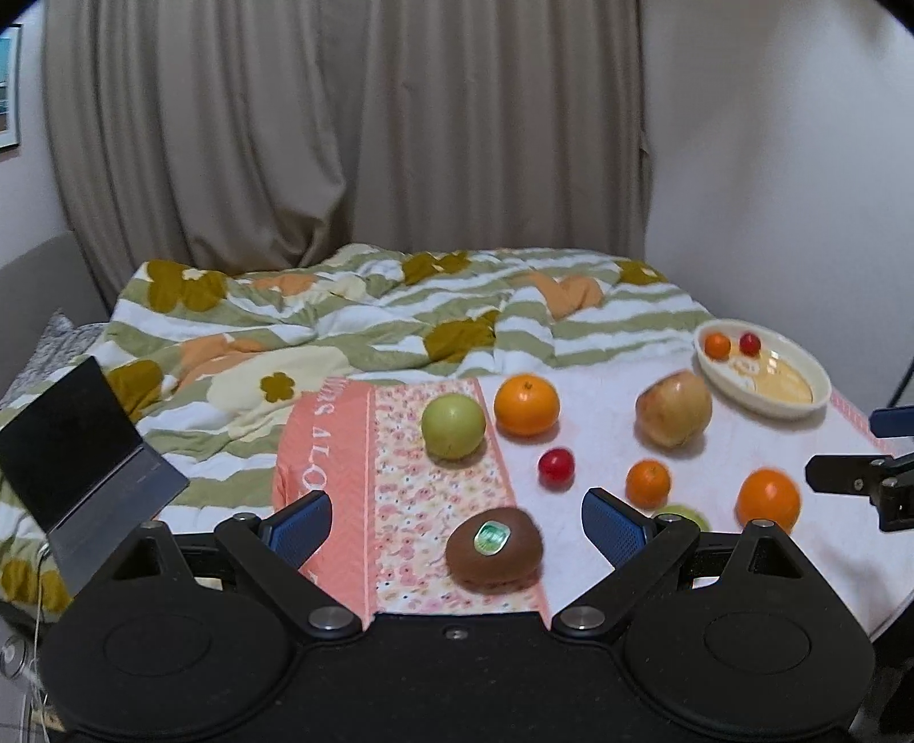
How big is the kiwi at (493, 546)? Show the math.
True size ≈ 6.2 cm
Edge pixels: (445, 557), (541, 536)
Apparent size = √((541 − 445)² + (557 − 536)²) = 98 px
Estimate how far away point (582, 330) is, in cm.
95.5
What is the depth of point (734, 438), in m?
0.366
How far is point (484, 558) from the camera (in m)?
0.246
